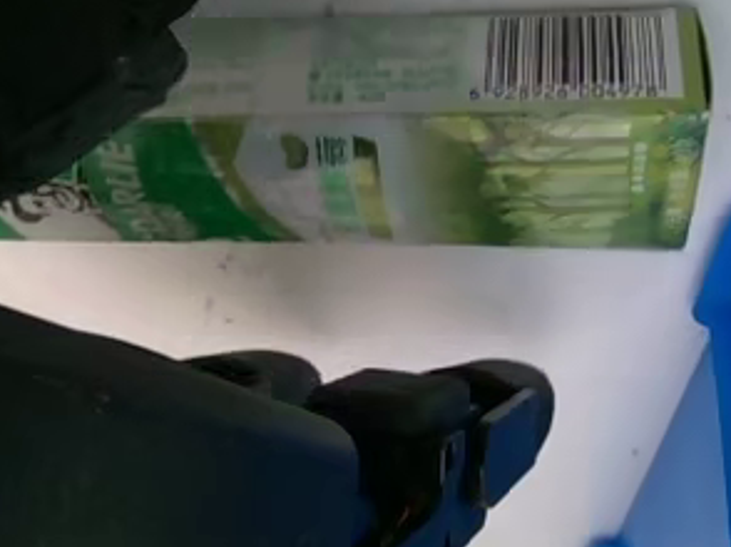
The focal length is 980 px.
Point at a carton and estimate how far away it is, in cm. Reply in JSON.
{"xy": [471, 155], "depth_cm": 16.6}
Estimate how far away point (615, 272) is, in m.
0.23
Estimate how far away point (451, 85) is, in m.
0.17
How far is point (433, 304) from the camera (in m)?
0.25
